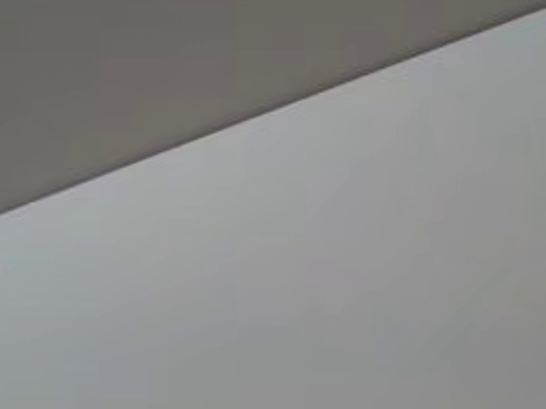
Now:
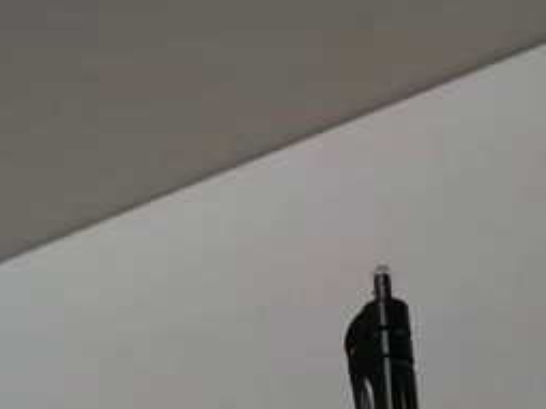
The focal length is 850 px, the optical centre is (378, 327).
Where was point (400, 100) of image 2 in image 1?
[331, 90]
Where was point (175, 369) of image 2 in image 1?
[114, 345]
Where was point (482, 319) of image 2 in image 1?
[398, 299]
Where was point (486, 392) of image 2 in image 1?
[399, 366]
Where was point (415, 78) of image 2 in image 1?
[345, 70]
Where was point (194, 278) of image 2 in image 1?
[133, 260]
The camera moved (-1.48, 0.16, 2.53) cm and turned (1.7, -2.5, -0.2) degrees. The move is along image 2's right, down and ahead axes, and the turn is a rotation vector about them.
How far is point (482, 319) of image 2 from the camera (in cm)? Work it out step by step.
In image 1: (398, 299)
Lens distortion: small
Corrected for the turn = (398, 299) rotated by (-1.7, 2.5, 0.2) degrees = (435, 324)
Shift in x = 435 - 482 = -47 px
Pixels from centre = 435 - 378 = 57 px
Depth = (focal length * move right - pixels from centre * move ahead) / shift = (850 * (-1.48) - 57 * 2.53) / (-47) = (-1258 - 144.21) / (-47) = -1402.21 / (-47) = 29.8 cm
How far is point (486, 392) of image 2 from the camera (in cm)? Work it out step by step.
In image 1: (399, 366)
Lens distortion: small
Corrected for the turn = (399, 366) rotated by (-1.7, 2.5, 0.2) degrees = (436, 392)
Shift in x = 436 - 486 = -50 px
Pixels from centre = 436 - 378 = 58 px
Depth = (focal length * move right - pixels from centre * move ahead) / shift = (850 * (-1.48) - 58 * 2.53) / (-50) = (-1258 - 146.74) / (-50) = -1404.74 / (-50) = 28.1 cm
